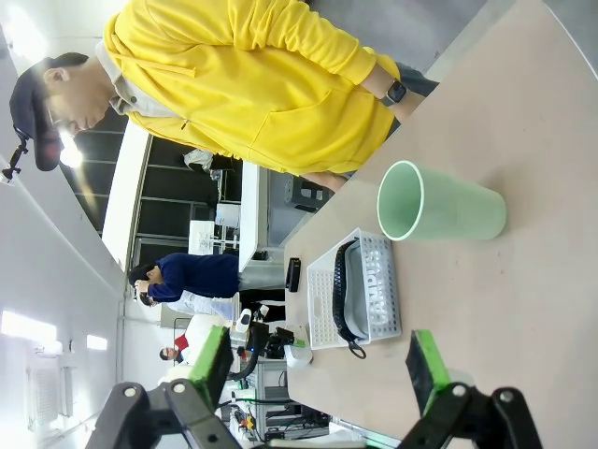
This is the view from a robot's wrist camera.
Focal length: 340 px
Prompt: Work out how far the spot at (134, 64) is from the cup seen at (439, 211). (Unit: centimeters) Roughly is fine. Use a full sentence.
Response: distance from the spot at (134, 64) to the cup seen at (439, 211) is roughly 64cm

Prompt: Distance of the cup seen at (439, 211) from the lens in centimeters? Roughly is fine. Use a full sentence.
Response: The estimated depth of the cup seen at (439, 211) from the camera is 33cm.

Prompt: Which is further off, the slim black bar seen at (292, 274) or the spot at (538, 207)? Use a full sentence.
Response: Out of the slim black bar seen at (292, 274) and the spot at (538, 207), the one further from the camera is the slim black bar seen at (292, 274).

Prompt: Guess how far the spot at (64, 210) is from the lens. (Unit: centimeters) Roughly is fine. Use a full sentence.
Response: The spot at (64, 210) has a depth from the camera of 292cm.

